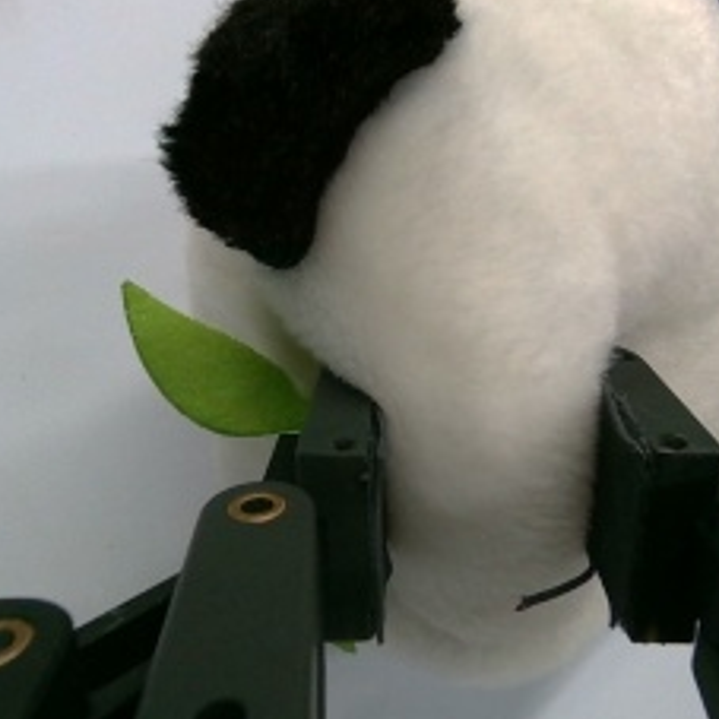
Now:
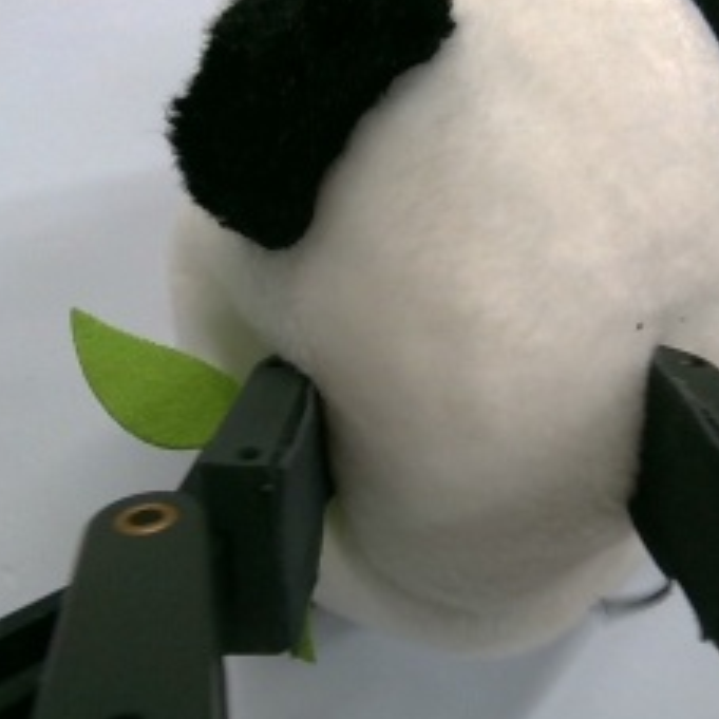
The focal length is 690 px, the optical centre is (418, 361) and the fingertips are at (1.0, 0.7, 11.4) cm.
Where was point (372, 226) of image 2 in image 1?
[366, 241]
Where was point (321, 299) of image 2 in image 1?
[320, 320]
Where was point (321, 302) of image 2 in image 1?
[320, 324]
